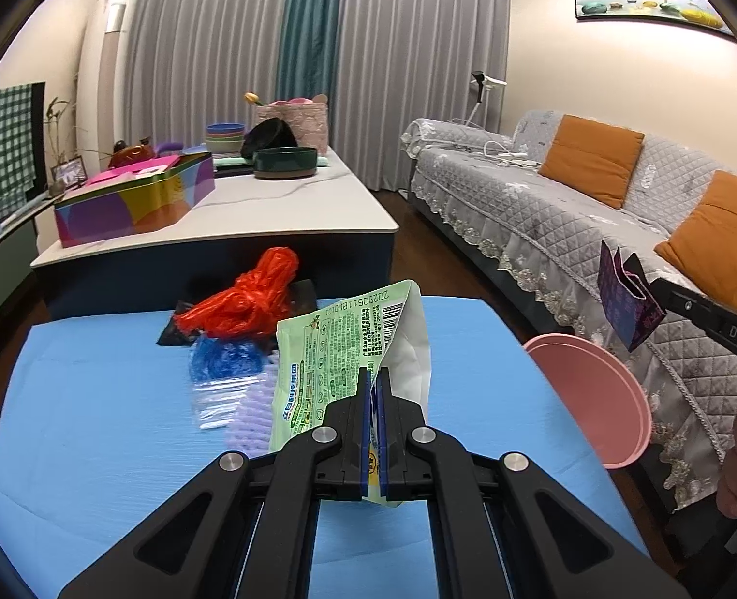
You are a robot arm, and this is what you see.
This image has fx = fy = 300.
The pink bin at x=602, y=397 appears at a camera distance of 372 mm.
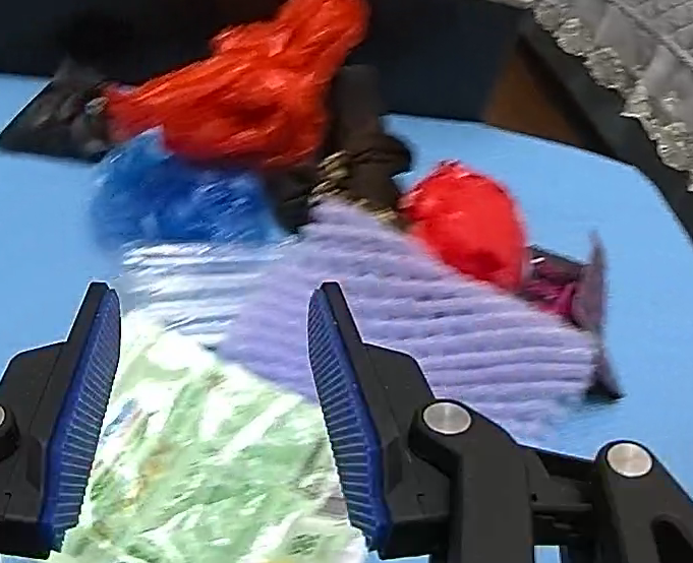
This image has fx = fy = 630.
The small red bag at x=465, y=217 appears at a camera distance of 279 mm.
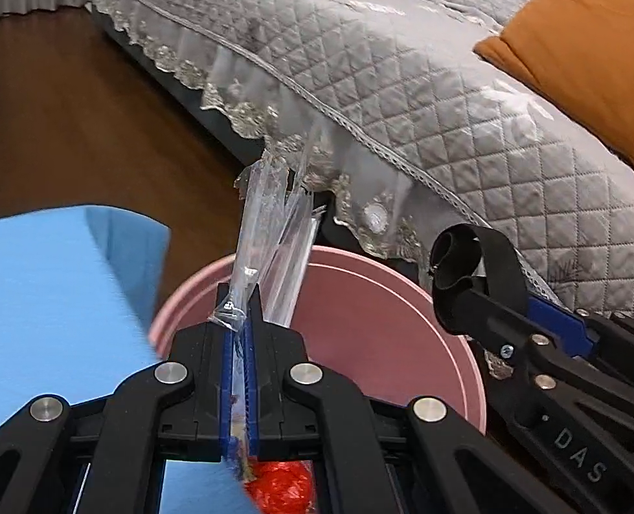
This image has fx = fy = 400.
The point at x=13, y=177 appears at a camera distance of 629 mm.
